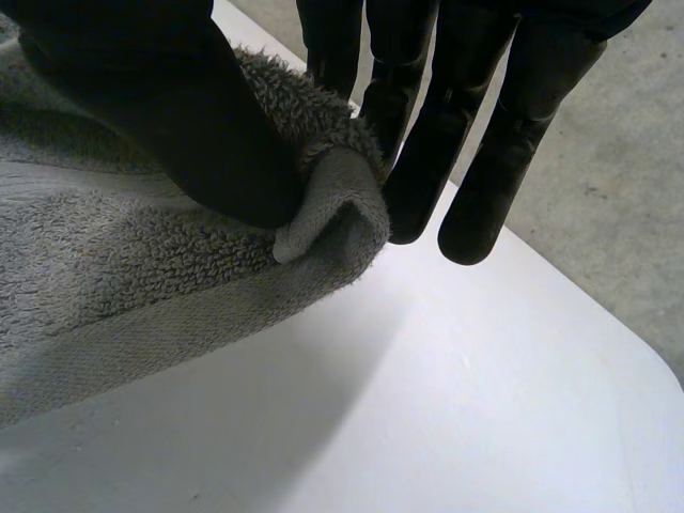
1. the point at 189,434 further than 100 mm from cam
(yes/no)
yes
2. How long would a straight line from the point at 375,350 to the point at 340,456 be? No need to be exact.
76 mm
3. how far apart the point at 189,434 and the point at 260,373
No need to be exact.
44 mm
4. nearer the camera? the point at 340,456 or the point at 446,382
the point at 340,456
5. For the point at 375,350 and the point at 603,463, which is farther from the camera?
the point at 603,463
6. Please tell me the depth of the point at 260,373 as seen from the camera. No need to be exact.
197 mm
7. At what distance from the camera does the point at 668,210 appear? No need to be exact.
515 mm
